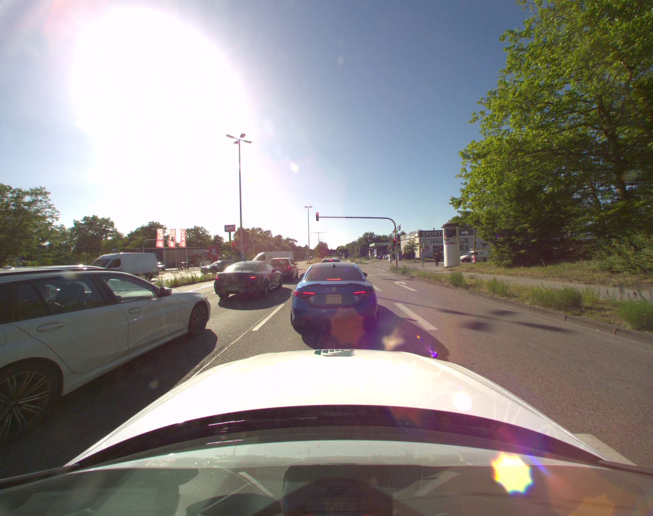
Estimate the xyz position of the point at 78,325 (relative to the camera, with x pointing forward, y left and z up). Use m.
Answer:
(2.63, 2.71, -0.73)

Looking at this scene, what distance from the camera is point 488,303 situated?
7.83m

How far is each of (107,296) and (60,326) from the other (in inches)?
28.7

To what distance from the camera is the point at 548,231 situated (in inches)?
556

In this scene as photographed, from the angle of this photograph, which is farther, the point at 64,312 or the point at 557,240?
the point at 557,240

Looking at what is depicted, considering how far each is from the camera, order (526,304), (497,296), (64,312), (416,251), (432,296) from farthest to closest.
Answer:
(416,251), (432,296), (497,296), (526,304), (64,312)

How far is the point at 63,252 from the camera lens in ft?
261

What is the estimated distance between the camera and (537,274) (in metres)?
12.0

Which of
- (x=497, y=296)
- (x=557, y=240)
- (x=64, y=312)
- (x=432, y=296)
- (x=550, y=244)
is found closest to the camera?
(x=64, y=312)

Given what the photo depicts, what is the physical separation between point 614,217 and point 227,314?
14.7 meters

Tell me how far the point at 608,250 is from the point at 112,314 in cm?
1531

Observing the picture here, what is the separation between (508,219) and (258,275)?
571 inches

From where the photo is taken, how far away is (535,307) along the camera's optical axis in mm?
6611

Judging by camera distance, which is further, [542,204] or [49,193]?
[49,193]

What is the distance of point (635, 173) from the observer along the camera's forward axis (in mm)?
10280

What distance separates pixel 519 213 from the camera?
42.5 ft

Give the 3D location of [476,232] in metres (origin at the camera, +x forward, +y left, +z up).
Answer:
(16.66, -9.89, 1.59)

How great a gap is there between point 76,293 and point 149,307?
1.49 meters

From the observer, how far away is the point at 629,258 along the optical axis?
8.77m

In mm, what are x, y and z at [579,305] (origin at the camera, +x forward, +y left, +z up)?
(6129, -6221, -1213)

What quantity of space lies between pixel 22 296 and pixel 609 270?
15.9 meters

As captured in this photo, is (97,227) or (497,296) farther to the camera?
(97,227)

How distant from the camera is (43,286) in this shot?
2.50 metres
